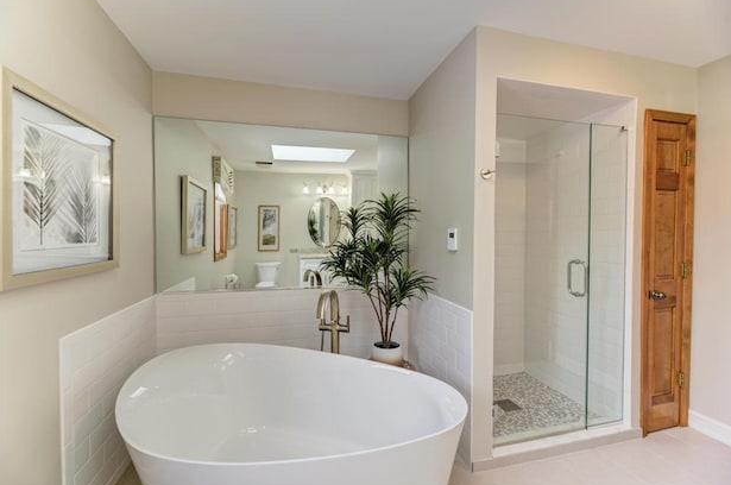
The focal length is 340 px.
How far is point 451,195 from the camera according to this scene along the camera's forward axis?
6.79 feet

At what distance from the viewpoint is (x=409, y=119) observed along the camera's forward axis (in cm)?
270

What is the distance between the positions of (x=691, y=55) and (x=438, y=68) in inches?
60.5

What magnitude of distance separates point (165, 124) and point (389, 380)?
7.17 feet

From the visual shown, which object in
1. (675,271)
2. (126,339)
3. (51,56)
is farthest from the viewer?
(675,271)

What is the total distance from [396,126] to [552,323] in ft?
6.74

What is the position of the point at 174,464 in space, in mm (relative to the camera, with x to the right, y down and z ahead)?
(-607, 702, 1074)

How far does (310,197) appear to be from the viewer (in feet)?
8.56

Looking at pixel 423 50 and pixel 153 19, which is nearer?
pixel 153 19

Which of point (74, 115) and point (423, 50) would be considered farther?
point (423, 50)

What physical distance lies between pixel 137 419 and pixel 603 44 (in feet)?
9.98

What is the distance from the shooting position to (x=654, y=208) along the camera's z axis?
2.19 m

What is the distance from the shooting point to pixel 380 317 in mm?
2417

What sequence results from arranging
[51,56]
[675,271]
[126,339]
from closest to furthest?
[51,56]
[126,339]
[675,271]

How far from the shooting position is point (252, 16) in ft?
5.53

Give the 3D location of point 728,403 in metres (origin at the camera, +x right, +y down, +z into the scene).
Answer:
(2.21, 0.98, 2.12)

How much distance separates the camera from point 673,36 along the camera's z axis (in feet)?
6.25

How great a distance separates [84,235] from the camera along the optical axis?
4.71ft

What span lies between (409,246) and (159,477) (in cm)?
204

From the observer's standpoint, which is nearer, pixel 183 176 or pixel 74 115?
pixel 74 115

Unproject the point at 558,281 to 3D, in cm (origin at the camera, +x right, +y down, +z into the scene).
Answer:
(156, 31, 279)

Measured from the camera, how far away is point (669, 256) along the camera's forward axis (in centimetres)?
226

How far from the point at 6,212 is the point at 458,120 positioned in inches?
78.3
